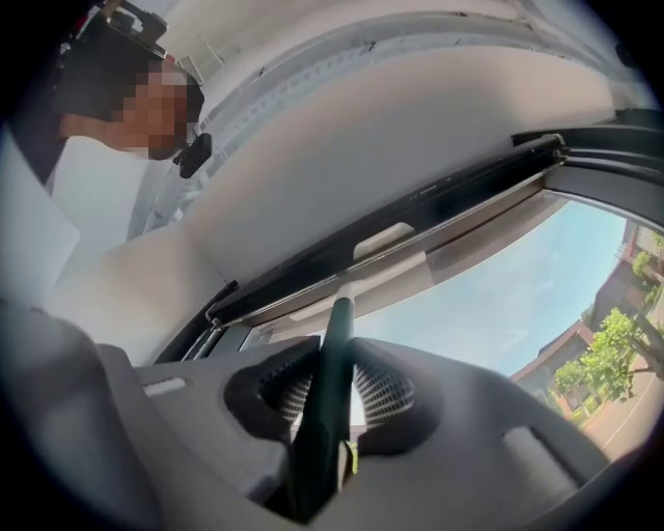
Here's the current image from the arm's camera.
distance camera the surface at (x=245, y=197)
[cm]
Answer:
30.8 cm
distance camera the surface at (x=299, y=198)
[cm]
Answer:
30.3 cm
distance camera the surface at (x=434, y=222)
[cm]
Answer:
16.0 cm
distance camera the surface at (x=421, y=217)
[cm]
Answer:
16.4 cm
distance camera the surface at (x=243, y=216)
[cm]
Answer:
32.8 cm
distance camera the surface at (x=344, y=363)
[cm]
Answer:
9.5 cm
